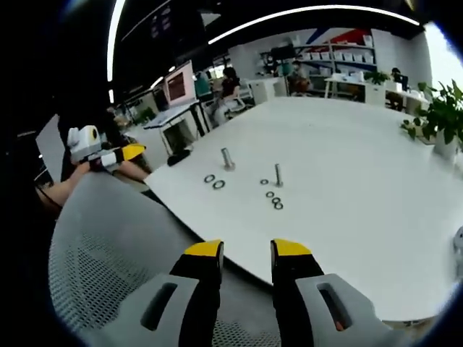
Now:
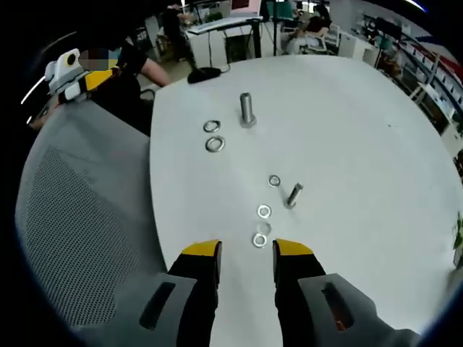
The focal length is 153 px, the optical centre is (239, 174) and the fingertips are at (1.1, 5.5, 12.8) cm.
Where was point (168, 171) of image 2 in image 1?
[196, 211]
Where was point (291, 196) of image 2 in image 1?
[278, 178]
